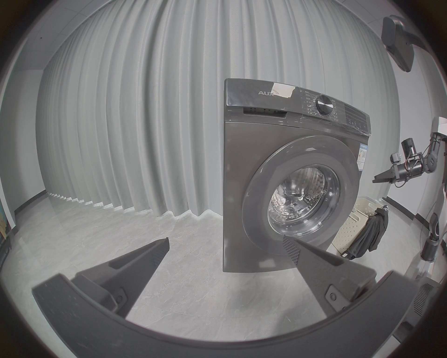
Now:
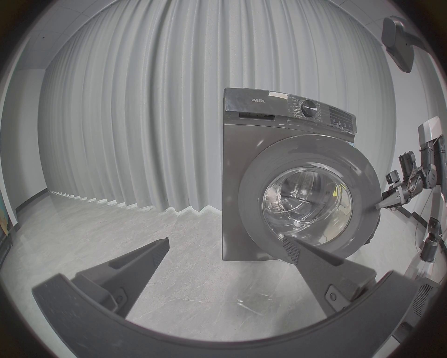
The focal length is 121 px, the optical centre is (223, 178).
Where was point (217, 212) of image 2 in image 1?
[218, 217]
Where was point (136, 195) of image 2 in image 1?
[133, 198]
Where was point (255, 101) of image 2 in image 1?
[263, 95]
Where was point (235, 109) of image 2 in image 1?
[238, 104]
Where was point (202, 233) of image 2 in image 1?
[202, 241]
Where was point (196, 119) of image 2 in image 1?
[195, 118]
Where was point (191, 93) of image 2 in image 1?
[188, 89]
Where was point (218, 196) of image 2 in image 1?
[219, 200]
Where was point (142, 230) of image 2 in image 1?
[138, 236]
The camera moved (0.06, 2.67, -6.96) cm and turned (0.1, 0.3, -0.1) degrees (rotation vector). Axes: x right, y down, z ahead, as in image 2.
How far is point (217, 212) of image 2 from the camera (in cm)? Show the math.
Match in image 1: (218, 217)
Lens distortion: small
Without the rotation = (218, 217) rotated by (-0.1, -0.3, 0.1) degrees = (217, 217)
Disparity in y = 217 - 212 = 5 px, too small to triangulate
Estimated depth ~ 110.8 cm
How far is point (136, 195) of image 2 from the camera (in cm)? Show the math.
Match in image 1: (133, 198)
Lens distortion: too large to triangulate
Estimated depth ~ 102.6 cm
